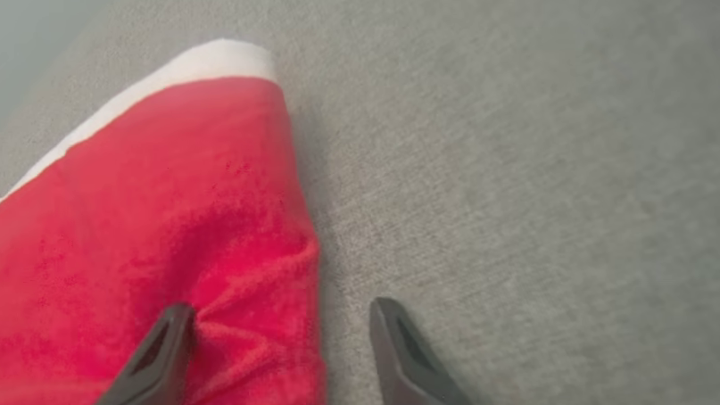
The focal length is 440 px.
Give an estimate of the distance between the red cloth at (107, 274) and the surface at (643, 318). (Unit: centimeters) 11 centimetres.
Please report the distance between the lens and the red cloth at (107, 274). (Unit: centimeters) 9 centimetres.
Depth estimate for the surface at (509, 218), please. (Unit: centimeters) 9 centimetres.
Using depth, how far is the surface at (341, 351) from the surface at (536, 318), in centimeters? 4 centimetres.
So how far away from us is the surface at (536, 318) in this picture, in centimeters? 8 centimetres.
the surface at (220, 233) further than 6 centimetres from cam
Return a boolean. True
